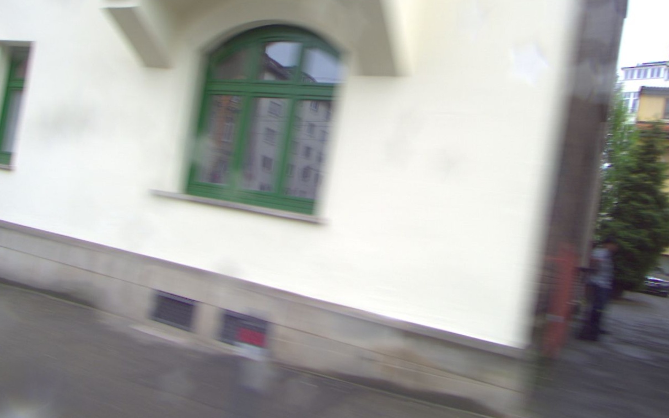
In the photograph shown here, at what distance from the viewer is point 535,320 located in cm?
557

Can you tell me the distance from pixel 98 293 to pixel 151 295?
2.73 feet

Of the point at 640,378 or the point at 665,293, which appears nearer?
the point at 640,378

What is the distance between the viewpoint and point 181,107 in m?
6.46

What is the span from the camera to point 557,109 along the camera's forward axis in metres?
4.59

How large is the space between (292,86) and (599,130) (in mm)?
7787

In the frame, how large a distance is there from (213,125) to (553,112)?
4094 mm

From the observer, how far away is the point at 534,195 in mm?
4475

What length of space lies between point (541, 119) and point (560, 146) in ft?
2.86

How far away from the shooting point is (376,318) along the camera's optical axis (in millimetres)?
4957

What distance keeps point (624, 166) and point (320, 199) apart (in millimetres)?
17953

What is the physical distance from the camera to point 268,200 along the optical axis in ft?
19.7

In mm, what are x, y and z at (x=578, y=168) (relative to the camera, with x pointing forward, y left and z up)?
(7930, -3595, 570)

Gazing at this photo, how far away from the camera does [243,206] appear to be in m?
5.87

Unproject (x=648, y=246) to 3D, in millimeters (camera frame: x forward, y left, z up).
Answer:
(18704, -10972, -1264)

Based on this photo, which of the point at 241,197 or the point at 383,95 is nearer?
the point at 383,95

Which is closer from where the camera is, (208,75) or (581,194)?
(208,75)

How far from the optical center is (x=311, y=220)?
5.34m

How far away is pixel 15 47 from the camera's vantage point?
822 centimetres

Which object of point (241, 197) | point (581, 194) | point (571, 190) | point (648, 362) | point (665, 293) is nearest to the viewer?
point (241, 197)

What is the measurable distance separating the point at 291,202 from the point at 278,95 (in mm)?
1188

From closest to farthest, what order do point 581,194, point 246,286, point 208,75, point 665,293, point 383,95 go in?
1. point 383,95
2. point 246,286
3. point 208,75
4. point 581,194
5. point 665,293

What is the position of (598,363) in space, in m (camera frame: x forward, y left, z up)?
(6.93, -3.43, -1.93)
